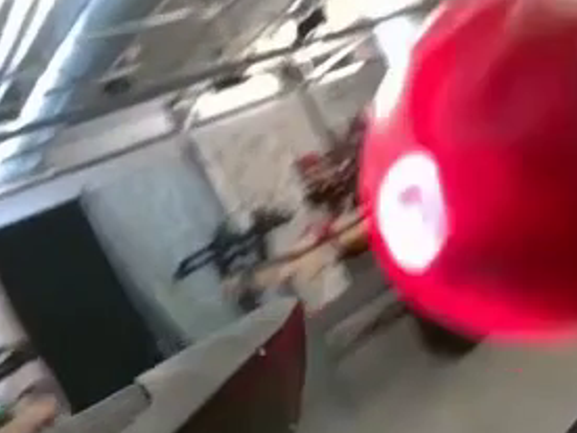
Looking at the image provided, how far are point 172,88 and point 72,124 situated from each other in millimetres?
678

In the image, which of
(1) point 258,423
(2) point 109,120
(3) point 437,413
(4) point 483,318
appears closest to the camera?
(1) point 258,423

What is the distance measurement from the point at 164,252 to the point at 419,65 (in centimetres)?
439.4

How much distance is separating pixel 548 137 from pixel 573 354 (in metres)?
2.94

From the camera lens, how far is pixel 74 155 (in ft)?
15.88

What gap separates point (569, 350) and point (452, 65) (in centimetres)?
299.8

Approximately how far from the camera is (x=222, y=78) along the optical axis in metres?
4.90

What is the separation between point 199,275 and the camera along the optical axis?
14.354 feet

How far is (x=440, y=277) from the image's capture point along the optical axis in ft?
0.35

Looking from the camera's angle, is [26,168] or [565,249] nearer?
[565,249]

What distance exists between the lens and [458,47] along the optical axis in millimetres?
105

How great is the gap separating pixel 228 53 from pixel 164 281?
5.722 feet

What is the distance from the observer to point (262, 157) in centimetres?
471.8

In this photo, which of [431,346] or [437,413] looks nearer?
[437,413]

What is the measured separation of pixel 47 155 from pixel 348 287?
2278mm

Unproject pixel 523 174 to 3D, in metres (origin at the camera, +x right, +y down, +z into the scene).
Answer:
(0.035, -0.006, 0.095)

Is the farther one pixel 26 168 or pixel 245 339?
pixel 26 168

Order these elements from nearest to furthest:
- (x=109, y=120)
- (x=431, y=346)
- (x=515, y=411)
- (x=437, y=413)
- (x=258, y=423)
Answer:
(x=258, y=423), (x=515, y=411), (x=437, y=413), (x=431, y=346), (x=109, y=120)

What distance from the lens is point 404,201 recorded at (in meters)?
0.11

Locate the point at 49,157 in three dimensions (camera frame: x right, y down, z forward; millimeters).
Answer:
(-1526, -385, 4827)

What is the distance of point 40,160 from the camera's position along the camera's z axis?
190.11 inches

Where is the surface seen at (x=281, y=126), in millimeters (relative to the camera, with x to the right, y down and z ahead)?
(-31, -626, 4817)

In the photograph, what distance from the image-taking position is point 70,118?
4.81 m
